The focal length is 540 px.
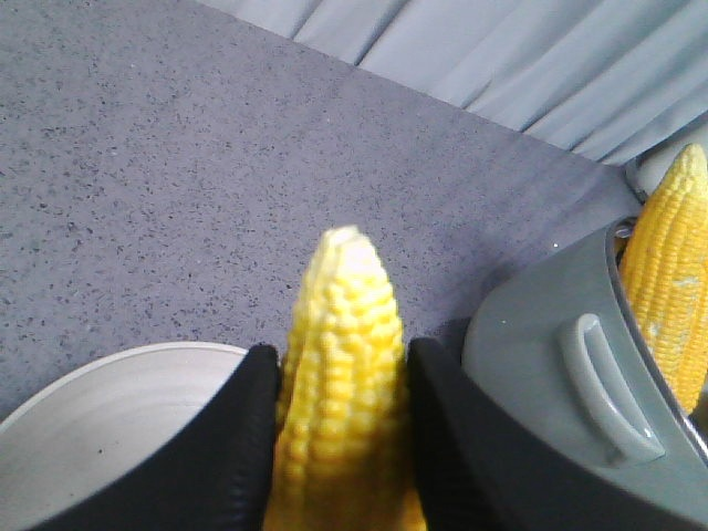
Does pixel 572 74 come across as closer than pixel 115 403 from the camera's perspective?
No

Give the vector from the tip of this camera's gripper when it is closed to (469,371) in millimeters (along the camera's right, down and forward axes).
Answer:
(77, 48, 209)

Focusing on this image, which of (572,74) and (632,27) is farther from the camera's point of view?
(572,74)

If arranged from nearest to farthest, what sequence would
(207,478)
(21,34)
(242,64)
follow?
1. (207,478)
2. (21,34)
3. (242,64)

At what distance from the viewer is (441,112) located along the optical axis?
25.18 inches

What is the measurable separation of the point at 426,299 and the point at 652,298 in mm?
146

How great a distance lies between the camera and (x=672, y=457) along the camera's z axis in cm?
24.4

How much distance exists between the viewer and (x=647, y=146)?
2.915ft

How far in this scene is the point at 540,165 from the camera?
73.4 centimetres

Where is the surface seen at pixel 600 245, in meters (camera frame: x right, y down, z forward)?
(0.153, 0.002, 0.325)

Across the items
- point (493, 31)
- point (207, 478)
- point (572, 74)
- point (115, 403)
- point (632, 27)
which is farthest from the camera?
point (572, 74)

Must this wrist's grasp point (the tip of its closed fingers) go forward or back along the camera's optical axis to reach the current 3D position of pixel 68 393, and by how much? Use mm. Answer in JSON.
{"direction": "forward", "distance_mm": 87}

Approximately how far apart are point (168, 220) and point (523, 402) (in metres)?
0.218

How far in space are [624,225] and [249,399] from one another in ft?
1.089

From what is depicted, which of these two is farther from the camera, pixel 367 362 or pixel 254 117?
pixel 254 117

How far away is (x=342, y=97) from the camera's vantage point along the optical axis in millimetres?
515

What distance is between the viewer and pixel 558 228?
0.645 meters

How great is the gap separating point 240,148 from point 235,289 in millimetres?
118

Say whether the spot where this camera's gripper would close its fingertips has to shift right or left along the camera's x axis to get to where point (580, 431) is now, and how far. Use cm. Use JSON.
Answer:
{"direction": "right", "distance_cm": 11.5}

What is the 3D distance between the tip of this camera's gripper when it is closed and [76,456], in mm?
142

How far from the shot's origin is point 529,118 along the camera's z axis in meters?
0.755

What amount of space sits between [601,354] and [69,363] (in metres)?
0.246

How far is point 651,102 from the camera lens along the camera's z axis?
79.3 centimetres

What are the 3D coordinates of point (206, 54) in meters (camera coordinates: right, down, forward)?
(-0.103, -0.144, 0.424)

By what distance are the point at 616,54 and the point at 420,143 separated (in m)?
0.317

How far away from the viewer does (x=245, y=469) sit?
0.081 metres

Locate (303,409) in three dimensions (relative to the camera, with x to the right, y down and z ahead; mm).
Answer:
(-7, 31, 102)
